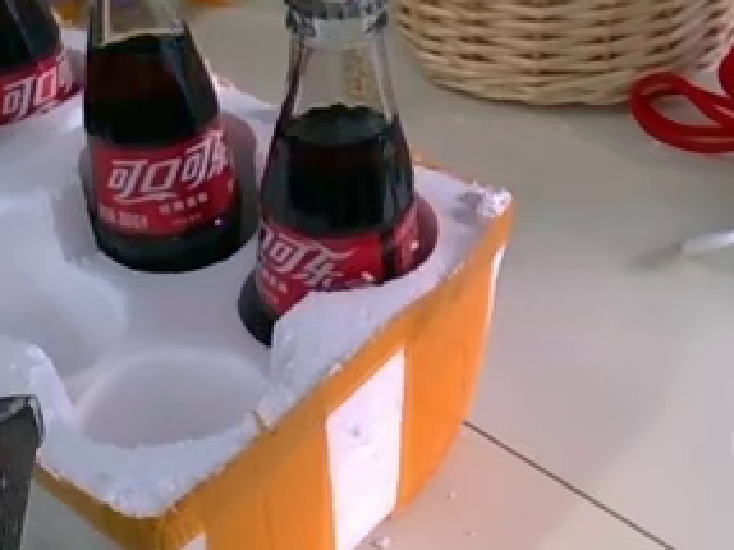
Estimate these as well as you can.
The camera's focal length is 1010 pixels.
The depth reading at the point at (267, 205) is 305 mm.
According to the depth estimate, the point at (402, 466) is 335 mm from the camera.
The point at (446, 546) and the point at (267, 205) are 135 mm apart.
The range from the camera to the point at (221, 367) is 313 mm.
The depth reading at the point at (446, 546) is 348 mm.
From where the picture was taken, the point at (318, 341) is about 277 mm away.
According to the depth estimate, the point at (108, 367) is 314 mm from the camera.
